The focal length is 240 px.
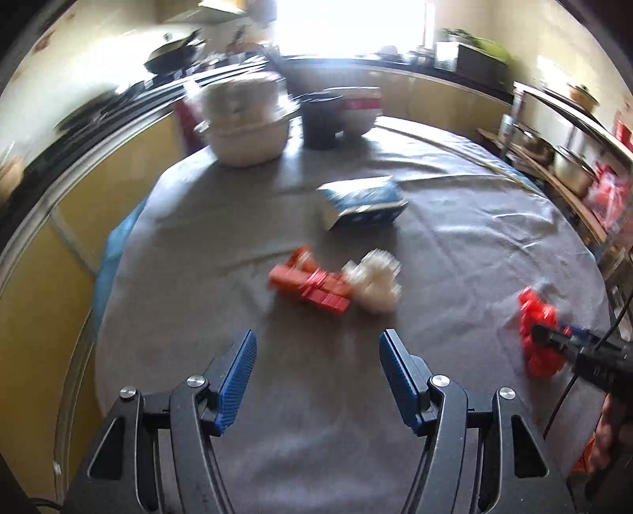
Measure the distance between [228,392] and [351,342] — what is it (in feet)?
0.424

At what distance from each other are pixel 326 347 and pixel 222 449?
0.116m

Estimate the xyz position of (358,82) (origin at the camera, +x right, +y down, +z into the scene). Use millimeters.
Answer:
(251, -1122, 1099)

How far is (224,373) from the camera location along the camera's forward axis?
8.0 centimetres

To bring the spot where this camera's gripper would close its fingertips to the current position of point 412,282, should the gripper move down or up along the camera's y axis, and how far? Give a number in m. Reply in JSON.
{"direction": "up", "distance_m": 0.024}

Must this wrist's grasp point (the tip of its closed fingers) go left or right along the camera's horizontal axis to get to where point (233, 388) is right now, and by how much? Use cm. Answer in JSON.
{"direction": "left", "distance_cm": 3.0}

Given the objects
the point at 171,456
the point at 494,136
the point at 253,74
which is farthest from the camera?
the point at 494,136

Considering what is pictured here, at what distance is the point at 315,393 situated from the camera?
0.162m

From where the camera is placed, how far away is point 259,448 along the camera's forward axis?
13.5 centimetres

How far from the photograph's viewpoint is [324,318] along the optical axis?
202 millimetres

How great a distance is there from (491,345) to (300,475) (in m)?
0.195

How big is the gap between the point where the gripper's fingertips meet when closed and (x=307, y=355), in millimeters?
60

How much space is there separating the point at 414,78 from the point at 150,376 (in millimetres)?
1671

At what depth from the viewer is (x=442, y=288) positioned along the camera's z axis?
21.8 cm

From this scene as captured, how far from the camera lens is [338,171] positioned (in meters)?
0.360

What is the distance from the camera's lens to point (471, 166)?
0.401 meters

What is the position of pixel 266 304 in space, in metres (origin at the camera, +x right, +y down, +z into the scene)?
(-0.044, 0.029, 0.211)

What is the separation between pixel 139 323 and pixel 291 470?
7.65 inches

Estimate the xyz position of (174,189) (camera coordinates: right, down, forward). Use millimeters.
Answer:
(-243, -141, 349)

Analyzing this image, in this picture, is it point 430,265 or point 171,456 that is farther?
point 430,265

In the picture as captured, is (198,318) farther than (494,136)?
No

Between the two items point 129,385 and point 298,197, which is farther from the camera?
point 298,197

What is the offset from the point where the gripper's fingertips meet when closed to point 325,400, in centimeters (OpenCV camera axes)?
(0.7, 5.9, 2.8)

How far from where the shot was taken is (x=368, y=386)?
16.5cm

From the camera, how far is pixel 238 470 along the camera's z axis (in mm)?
122

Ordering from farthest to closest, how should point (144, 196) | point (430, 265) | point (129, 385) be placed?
point (144, 196) → point (430, 265) → point (129, 385)

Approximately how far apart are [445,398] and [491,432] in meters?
0.024
